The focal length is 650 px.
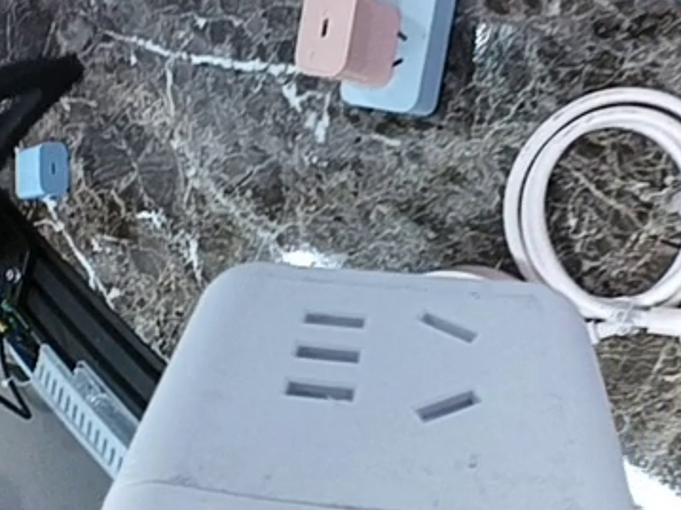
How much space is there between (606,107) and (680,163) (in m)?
0.043

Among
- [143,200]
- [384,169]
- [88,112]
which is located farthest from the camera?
[88,112]

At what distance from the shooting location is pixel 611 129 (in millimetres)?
272

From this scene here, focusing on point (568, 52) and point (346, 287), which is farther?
point (568, 52)

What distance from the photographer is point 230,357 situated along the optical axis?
75 mm

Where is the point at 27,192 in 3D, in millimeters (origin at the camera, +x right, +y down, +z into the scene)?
(-253, -47, 482)

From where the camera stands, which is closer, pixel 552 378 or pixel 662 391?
pixel 552 378

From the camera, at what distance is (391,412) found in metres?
0.069

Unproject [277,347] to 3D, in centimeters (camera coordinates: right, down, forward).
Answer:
(-0.7, 1.1, 7.7)

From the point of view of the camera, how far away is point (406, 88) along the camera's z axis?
29.7 centimetres

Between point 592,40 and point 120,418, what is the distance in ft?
1.335

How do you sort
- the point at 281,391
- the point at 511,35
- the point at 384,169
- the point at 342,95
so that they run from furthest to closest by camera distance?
1. the point at 384,169
2. the point at 342,95
3. the point at 511,35
4. the point at 281,391

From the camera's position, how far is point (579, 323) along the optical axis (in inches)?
3.32

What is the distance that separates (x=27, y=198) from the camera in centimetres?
49.0

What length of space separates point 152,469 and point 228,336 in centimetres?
2.1

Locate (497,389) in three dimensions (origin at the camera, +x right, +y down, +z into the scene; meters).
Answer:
(0.018, 0.015, 0.072)

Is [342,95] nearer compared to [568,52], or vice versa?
[568,52]

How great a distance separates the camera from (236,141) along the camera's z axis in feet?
1.282

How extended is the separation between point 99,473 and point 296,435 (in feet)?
1.614

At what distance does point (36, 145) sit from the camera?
476mm

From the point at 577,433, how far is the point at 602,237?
0.233m

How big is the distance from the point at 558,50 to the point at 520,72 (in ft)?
0.071

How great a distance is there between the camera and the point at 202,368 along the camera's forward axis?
7.4 cm
